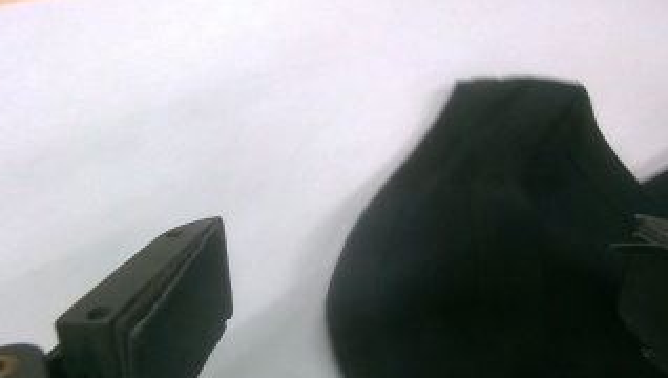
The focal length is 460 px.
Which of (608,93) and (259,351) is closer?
(259,351)

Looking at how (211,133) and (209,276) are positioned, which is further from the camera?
(211,133)

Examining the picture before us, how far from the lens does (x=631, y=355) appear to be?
13.9 cm

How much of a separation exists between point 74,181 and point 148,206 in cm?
2.5

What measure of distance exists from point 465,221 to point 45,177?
0.140 metres

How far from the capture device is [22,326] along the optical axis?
0.420ft

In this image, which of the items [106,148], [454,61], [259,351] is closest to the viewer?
[259,351]

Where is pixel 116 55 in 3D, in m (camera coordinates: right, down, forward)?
(-0.083, -0.051, 0.187)

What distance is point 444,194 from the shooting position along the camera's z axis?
0.554ft

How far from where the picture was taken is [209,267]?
9.0 cm

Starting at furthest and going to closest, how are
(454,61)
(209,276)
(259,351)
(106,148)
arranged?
(454,61) → (106,148) → (259,351) → (209,276)

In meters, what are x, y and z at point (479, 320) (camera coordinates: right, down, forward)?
(0.048, 0.043, 0.145)

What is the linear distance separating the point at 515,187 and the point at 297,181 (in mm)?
85

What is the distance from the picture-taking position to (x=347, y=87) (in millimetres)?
197

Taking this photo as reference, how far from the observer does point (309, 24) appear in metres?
0.216

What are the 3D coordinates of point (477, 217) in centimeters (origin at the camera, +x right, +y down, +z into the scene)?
(5.3, 1.0, 16.3)

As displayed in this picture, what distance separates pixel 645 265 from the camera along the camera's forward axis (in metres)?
0.082

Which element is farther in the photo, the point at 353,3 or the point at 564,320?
the point at 353,3

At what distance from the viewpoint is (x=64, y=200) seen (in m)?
0.150

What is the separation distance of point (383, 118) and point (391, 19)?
6.7 cm

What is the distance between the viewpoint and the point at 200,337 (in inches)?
3.41

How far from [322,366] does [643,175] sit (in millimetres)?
169

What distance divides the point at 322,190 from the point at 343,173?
0.038 ft
